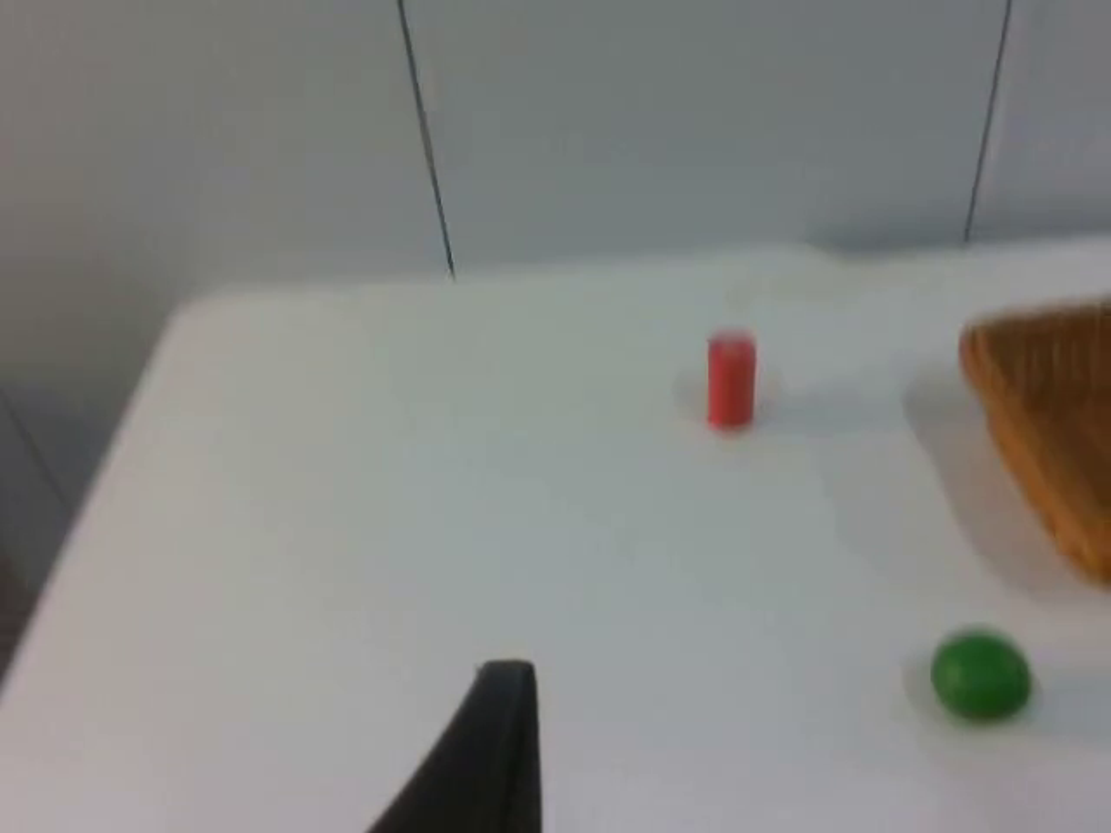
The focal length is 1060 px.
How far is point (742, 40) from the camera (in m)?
0.735
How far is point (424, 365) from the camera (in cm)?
75.2
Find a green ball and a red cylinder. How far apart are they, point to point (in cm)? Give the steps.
Green ball: at (981, 674), depth ≈ 47.0 cm
Red cylinder: at (729, 380), depth ≈ 64.3 cm
Offset in the image plane ≈ 16.0 cm
Depth offset = 64.3 - 47.0 = 17.3 cm
Straight-line distance = √(offset in the image plane² + depth offset²) = √(16.0² + 17.3²) = 23.6 cm
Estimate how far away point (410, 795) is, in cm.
11.9
